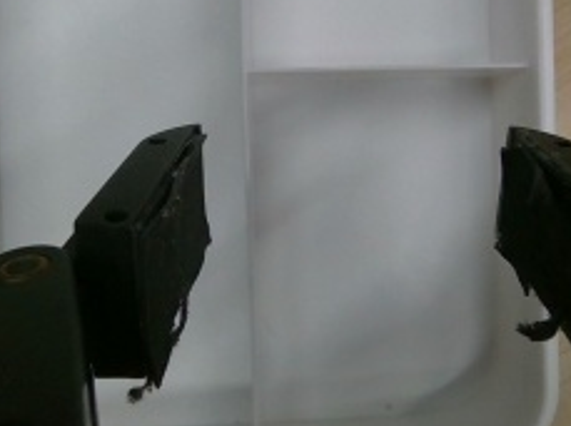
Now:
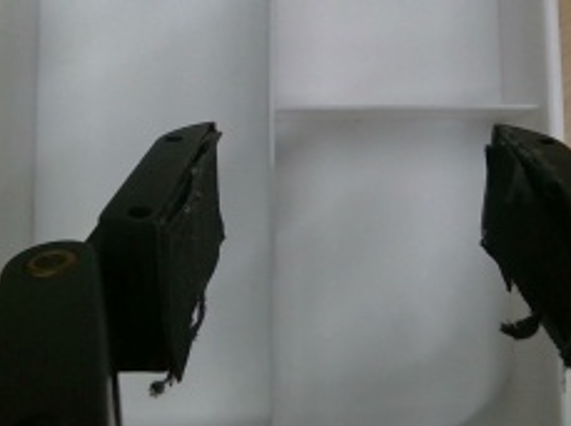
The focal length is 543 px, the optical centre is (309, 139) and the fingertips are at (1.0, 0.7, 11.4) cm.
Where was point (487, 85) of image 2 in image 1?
[474, 43]
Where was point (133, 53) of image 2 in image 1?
[97, 15]
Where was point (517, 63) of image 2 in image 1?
[506, 19]
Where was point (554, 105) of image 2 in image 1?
[545, 65]
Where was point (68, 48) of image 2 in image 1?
[26, 10]
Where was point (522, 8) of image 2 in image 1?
out of view
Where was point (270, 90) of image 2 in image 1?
[243, 54]
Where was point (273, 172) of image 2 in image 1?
[248, 139]
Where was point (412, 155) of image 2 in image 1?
[396, 117]
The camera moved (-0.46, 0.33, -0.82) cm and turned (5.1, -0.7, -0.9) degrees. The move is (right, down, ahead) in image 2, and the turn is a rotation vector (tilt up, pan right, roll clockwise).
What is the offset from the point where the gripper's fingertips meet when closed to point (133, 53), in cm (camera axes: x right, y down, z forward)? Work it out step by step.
Match in image 1: (97, 15)
Lens distortion: small
Without the rotation = (97, 15) rotated by (-5.1, 0.7, 0.9) degrees = (110, 62)
Parallax in x = 110 - 133 = -23 px
Pixels from centre = 110 - 309 = -199 px
Depth = (focal length · move right - pixels from centre · move ahead) / parallax = (543 · (-0.46) - (-199) · (-0.82)) / (-23) = (-249.78 - 163.18) / (-23) = -412.96 / (-23) = 18.0 cm
Right of the camera = (x - centre x) · depth / focal length = (133 - 309) · 18.0 / 543 = -5.8 cm
Down from the camera = (y - centre y) · depth / focal length = (53 - 139) · 18.0 / 543 = -2.9 cm
From the fingertips = (right, down, depth) - fingertips = (-5.8, -2.9, 18.0) - (1.0, 0.7, 11.4) = (-6.8, -3.6, 6.6) cm
Would closing now pinch that exact spot? no
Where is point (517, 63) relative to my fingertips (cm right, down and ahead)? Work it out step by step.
Match in image 1: (506, 19)
Lens distortion: small
Without the rotation = (506, 19) rotated by (-5.1, 0.7, 0.9) degrees = (512, 72)
Parallax in y = 72 - 63 = 9 px, too small to triangulate
Depth ≈ 16.8 cm
Right of the camera = (x - centre x) · depth / focal length = (517 - 309) · 16.8 / 543 = 6.4 cm
Down from the camera = (y - centre y) · depth / focal length = (63 - 139) · 16.8 / 543 = -2.4 cm
From the fingertips = (right, down, depth) - fingertips = (6.4, -2.4, 16.8) - (1.0, 0.7, 11.4) = (5.4, -3.1, 5.4) cm
Would closing now pinch that exact spot? no
